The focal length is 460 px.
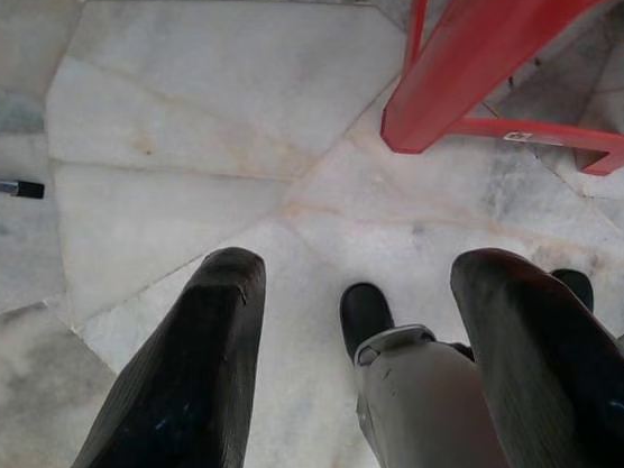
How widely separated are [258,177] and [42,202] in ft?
1.023

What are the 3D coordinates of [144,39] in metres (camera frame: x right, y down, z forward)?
(-0.242, -0.281, 0.672)

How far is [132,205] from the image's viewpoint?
2.173ft

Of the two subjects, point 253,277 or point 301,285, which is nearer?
point 253,277

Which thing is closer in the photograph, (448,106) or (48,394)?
(448,106)

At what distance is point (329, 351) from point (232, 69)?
0.425 metres

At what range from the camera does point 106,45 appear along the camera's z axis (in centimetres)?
67.5

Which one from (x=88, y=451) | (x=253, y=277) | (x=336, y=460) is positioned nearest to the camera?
(x=88, y=451)

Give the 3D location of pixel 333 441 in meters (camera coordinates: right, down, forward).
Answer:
(0.031, 0.288, 0.631)

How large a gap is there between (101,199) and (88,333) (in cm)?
19.1

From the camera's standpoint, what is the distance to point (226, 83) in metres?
0.663

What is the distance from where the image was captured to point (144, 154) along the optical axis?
2.182ft

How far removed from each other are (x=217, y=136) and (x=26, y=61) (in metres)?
0.300

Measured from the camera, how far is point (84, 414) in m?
0.655

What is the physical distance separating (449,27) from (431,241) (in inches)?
12.77

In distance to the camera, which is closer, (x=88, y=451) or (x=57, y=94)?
(x=88, y=451)

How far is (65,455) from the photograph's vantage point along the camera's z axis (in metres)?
0.656

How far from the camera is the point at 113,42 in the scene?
0.674 metres

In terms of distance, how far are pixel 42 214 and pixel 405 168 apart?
1.712 ft

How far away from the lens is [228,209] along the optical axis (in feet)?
2.153

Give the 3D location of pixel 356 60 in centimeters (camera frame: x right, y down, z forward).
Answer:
(6.4, -24.9, 65.4)

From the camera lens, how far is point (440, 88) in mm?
436

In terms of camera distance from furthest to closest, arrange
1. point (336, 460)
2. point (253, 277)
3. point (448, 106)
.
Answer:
point (336, 460), point (448, 106), point (253, 277)
